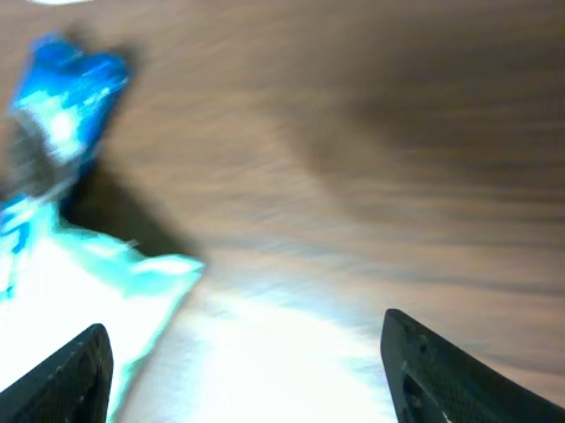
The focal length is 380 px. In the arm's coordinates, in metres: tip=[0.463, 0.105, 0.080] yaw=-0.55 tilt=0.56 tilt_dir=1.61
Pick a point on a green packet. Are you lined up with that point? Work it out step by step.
Green packet: at (91, 282)
Where the gripper would land: (297, 289)
Error right in the image ≈ -0.098 m
Error up in the image ≈ 0.001 m
Image right, in the arm's axes = (cos(yaw), sin(yaw)) = (cos(-0.55), sin(-0.55)) = (0.853, -0.523)
Image up, in the arm's axes = (-sin(yaw), cos(yaw)) = (0.523, 0.853)
Move = error right × image right + error up × image up = -0.098 × (0.853, -0.523) + 0.001 × (0.523, 0.853) = (-0.083, 0.052) m
Goal = tip + move = (0.463, 0.105) + (-0.083, 0.052) = (0.380, 0.157) m
Distance to move = √((-0.083)² + 0.052²) = 0.098 m
Lined up (within 0.02 m)? 0.098 ≥ 0.02, so no
